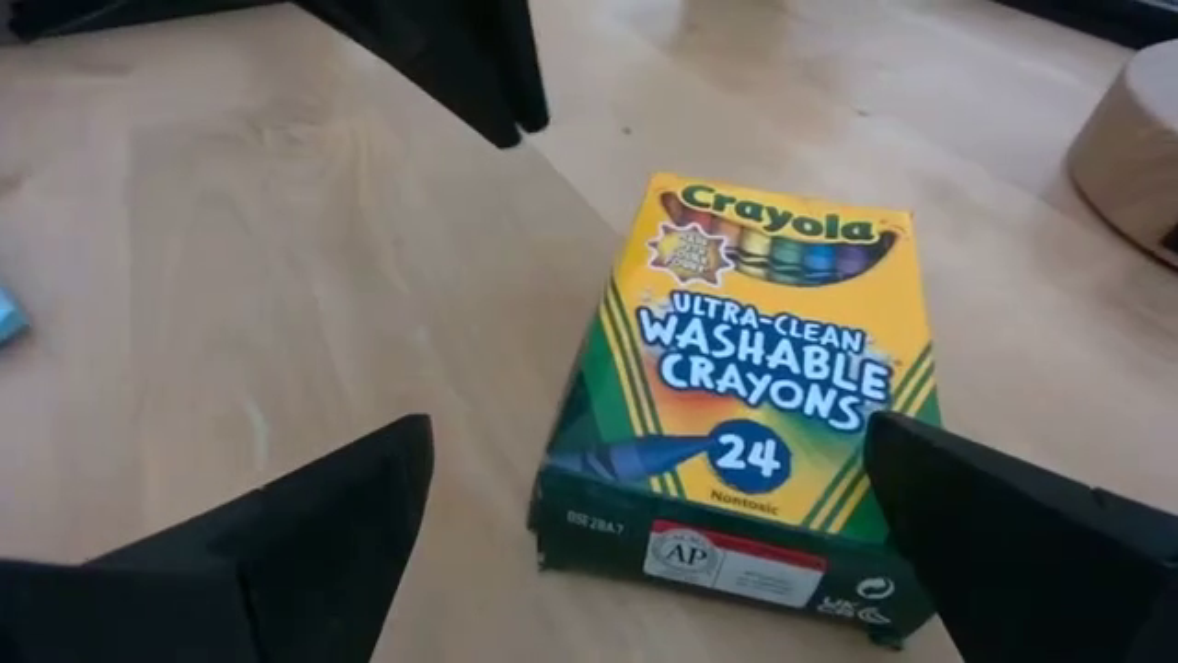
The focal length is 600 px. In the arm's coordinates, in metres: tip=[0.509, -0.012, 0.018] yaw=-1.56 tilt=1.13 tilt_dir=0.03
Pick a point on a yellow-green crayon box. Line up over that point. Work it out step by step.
Yellow-green crayon box: pixel (759, 341)
Going straight down, the gripper lands at: (649, 437)
Gap right in the image ≈ 0.024 m
Gap up in the image ≈ 0.024 m
Image right, in the arm's axes = (cos(yaw), sin(yaw)) = (cos(-1.56), sin(-1.56)) = (0.011, -1.000)
Image up, in the arm's axes = (-sin(yaw), cos(yaw)) = (1.000, 0.011)
Move = gap right · image right + gap up · image up = 0.024 · (0.011, -1.000) + 0.024 · (1.000, 0.011) = (0.024, -0.024) m
Goal = tip + move = (0.509, -0.012) + (0.024, -0.024) = (0.533, -0.036) m
Distance to move = √(0.024² + (-0.024)²) = 0.034 m
Lined up already (within 0.02 m)? 0.034 ≥ 0.02, so no
